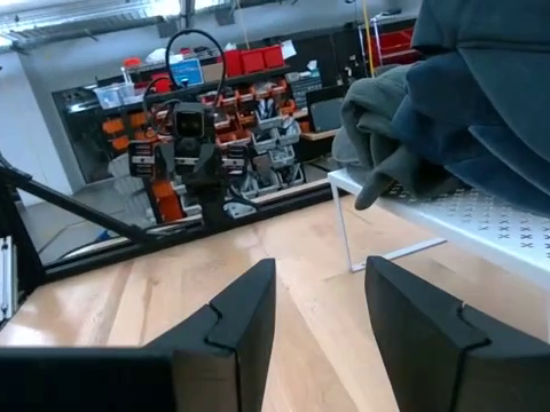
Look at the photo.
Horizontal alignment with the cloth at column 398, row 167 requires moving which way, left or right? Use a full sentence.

To bring the tool in line with the cloth at column 398, row 167, nudge it right.

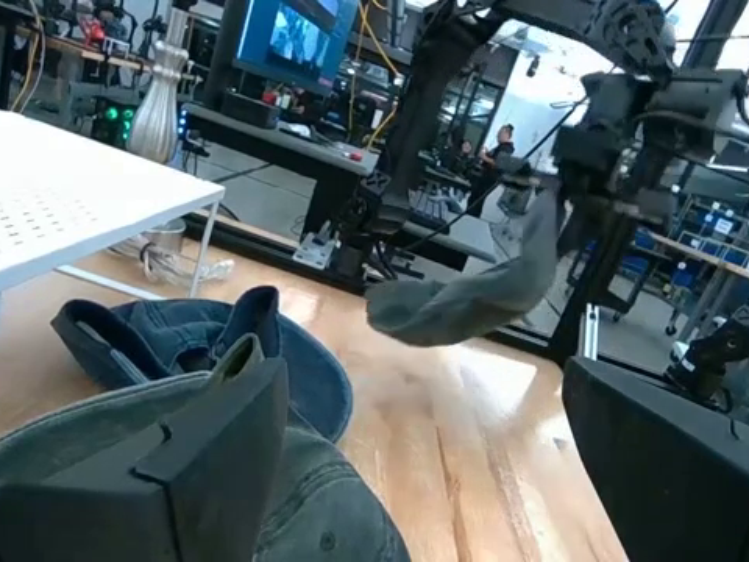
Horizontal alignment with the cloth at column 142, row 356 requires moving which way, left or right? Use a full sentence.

To bring the tool in line with the cloth at column 142, row 356, nudge it left.

